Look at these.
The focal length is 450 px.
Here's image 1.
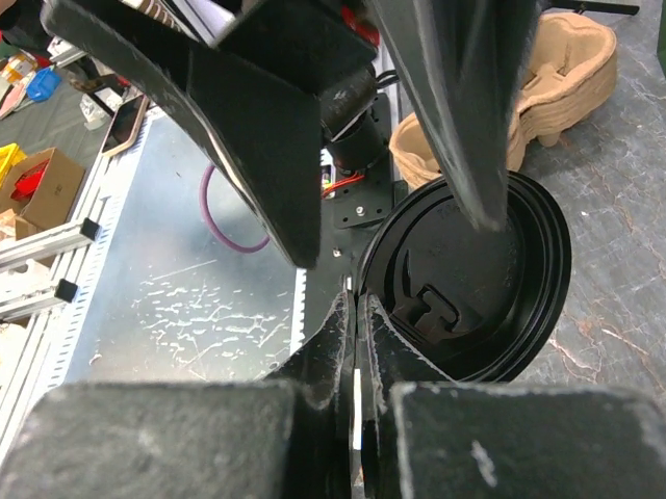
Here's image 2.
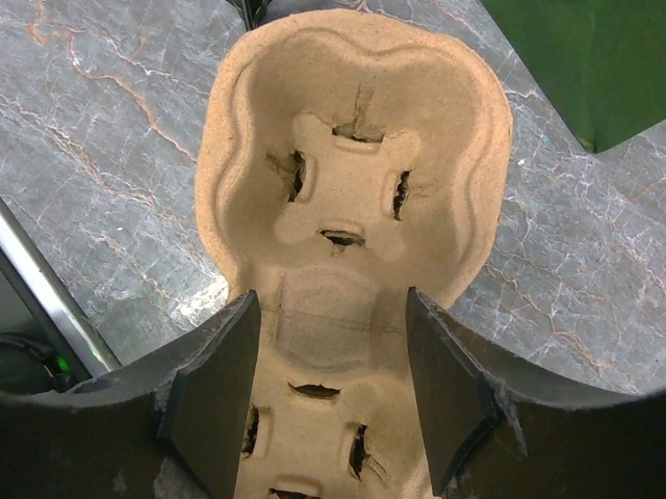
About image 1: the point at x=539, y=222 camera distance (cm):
15.7
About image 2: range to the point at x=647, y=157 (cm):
23.9
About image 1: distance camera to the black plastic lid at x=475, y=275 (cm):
15.8
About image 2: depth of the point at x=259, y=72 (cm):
16.4
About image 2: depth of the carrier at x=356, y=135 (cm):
20.0
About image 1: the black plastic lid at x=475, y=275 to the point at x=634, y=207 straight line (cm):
30.0
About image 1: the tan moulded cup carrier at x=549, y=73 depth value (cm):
42.6
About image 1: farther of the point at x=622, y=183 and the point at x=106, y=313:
point at x=106, y=313
